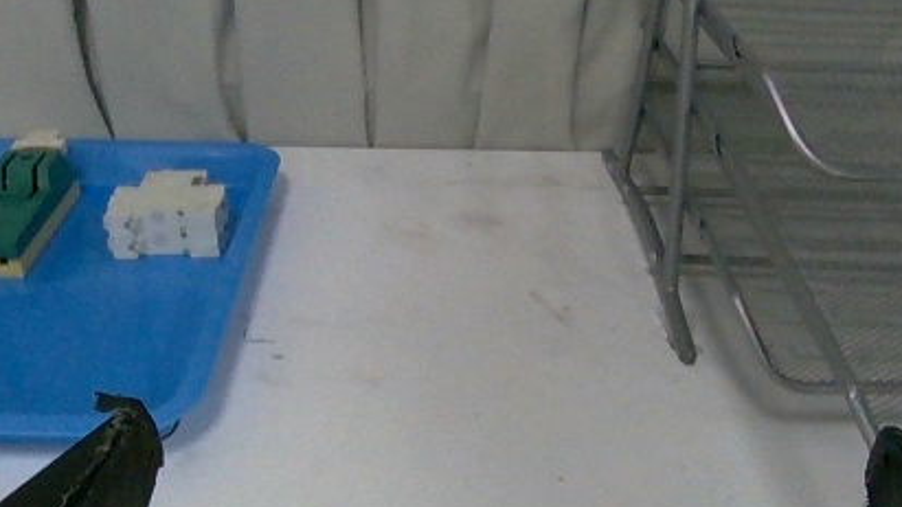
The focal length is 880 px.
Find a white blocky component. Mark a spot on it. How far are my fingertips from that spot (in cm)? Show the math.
Where the fingertips would meet: at (495, 419), depth ~ 10.2 cm
White blocky component: at (172, 211), depth ~ 60.4 cm
Ahead = object depth - fingertip depth = 60.4 - 10.2 = 50.2 cm
Right of the fingertips ~ -17.9 cm
Down from the fingertips ~ -3.7 cm
Straight-line distance = sqrt(ahead**2 + right**2 + down**2) = sqrt(50.2**2 + (-17.9)**2 + (-3.7)**2) = 53.4 cm
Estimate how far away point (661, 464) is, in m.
0.46
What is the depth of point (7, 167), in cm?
63.7
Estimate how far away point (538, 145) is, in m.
0.77
